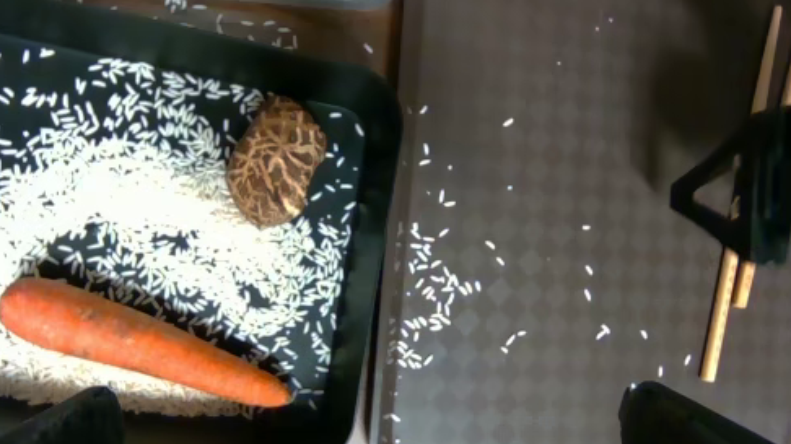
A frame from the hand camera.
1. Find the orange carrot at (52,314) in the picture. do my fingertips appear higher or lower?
lower
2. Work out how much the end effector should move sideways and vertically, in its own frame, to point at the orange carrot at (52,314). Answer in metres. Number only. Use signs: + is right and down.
-0.138, 0.063
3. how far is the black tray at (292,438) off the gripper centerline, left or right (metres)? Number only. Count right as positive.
-0.040
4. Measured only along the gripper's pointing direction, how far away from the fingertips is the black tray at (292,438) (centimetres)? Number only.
12.0
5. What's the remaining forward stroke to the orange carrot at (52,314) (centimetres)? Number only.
11.6
